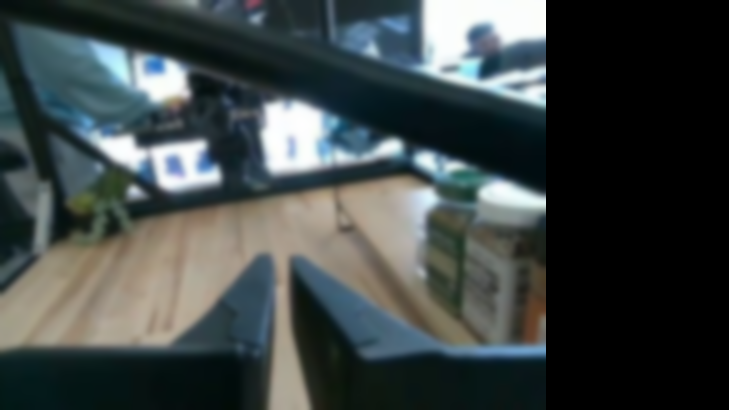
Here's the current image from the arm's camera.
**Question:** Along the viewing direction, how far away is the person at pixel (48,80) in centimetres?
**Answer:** 64.7

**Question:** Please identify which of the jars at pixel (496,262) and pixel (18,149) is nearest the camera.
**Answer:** jars at pixel (496,262)

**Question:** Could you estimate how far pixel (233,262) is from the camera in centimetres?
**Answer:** 51.7

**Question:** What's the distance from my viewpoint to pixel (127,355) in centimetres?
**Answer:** 3.3

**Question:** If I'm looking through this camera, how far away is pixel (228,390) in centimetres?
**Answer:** 3.5

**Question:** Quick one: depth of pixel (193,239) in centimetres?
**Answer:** 61.3

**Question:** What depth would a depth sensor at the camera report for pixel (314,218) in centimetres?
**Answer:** 63.4

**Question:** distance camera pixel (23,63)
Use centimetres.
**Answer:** 62.7

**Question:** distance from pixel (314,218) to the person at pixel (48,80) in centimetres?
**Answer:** 54.5

